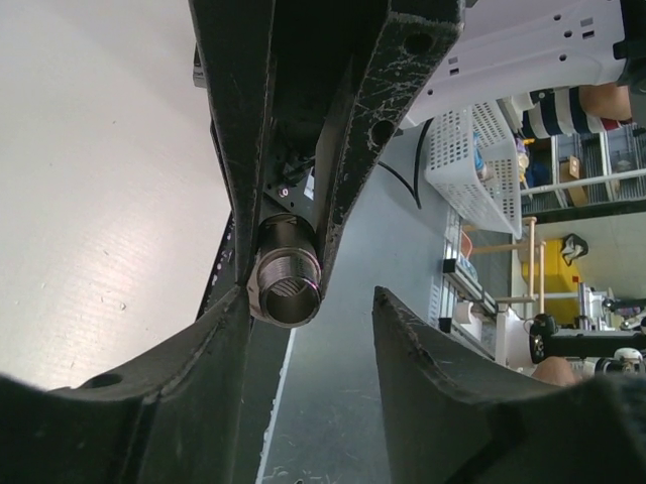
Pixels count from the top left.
- sensor-to-white table near <37, 222> distance: 30.5 centimeters
- point <489, 334> camera distance: 100.2 centimeters
- point <426, 219> distance from lens: 82.4 centimeters
